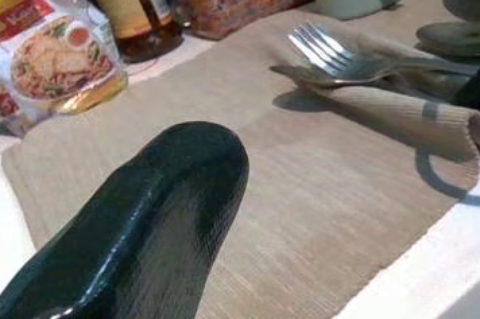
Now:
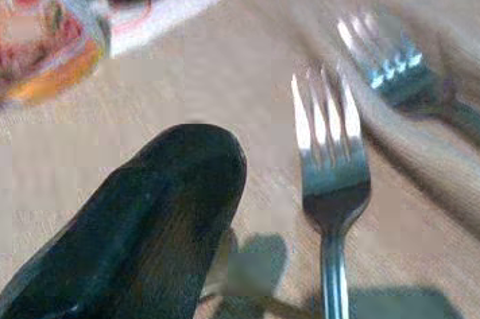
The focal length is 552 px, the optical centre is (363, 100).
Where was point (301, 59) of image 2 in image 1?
[270, 67]
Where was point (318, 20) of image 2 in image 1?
[282, 50]
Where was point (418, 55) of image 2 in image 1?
[346, 54]
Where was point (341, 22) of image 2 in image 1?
[297, 48]
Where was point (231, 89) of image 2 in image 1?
[221, 90]
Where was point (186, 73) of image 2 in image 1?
[188, 88]
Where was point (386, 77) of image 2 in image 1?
[325, 67]
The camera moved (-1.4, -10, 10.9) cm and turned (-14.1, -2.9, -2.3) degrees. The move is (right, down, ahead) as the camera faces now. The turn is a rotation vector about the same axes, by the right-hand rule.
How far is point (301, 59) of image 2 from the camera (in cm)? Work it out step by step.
Match in image 1: (270, 67)
Lens distortion: small
With the camera's turn undone = (270, 67) rotated by (14.1, 2.9, 2.3) degrees = (299, -77)
Shift in y = -77 - 59 = -136 px
Pixels from centre = -77 - 100 = -177 px
Depth = (focal length * move down - pixels from centre * move ahead) / shift = (552 * (-10) - (-177) * 10.9) / (-136) = (-5520 - (-1929.3)) / (-136) = -3590.7 / (-136) = 26.4 cm
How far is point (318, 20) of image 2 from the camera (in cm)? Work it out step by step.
Match in image 1: (282, 50)
Lens distortion: small
With the camera's turn undone = (282, 50) rotated by (14.1, 2.9, 2.3) degrees = (312, -95)
Shift in y = -95 - 20 = -115 px
Pixels from centre = -95 - 100 = -195 px
Depth = (focal length * move down - pixels from centre * move ahead) / shift = (552 * (-10) - (-195) * 10.9) / (-115) = (-5520 - (-2125.5)) / (-115) = -3394.5 / (-115) = 29.5 cm
